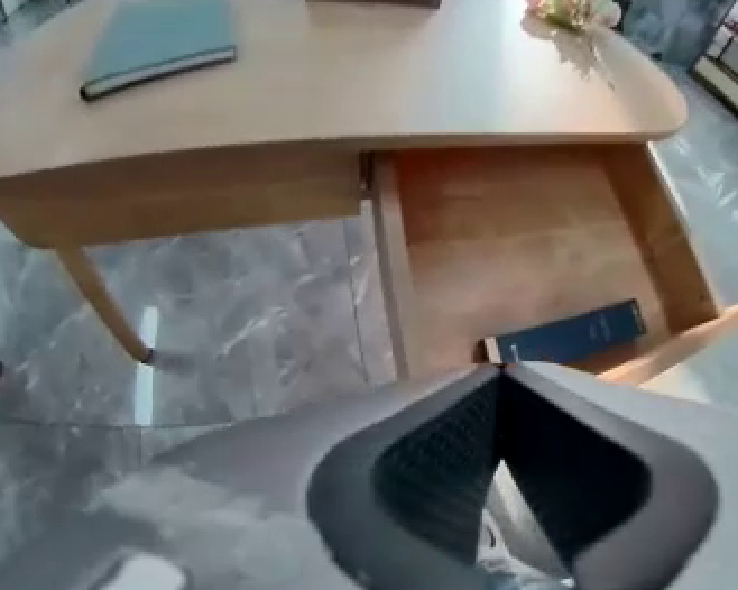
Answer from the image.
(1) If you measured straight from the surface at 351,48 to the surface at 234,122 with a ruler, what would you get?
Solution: 14.9 cm
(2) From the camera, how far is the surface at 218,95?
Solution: 24.9 cm
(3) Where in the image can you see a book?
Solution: 566,335
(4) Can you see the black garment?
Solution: no
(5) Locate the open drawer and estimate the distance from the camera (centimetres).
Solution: 517,250, 32.3 cm
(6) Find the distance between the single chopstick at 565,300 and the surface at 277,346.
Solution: I can't answer that: there isn't a single chopstick in the photo.
